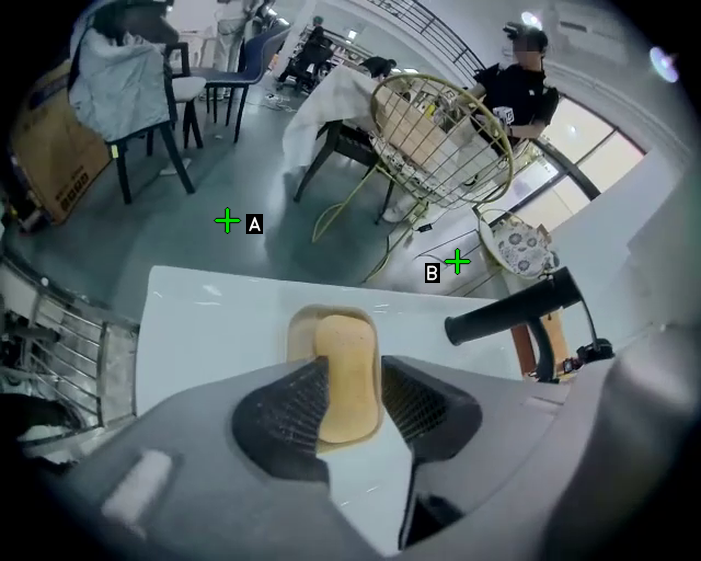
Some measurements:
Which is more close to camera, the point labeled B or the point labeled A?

point labeled A

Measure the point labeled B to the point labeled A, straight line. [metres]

1.92

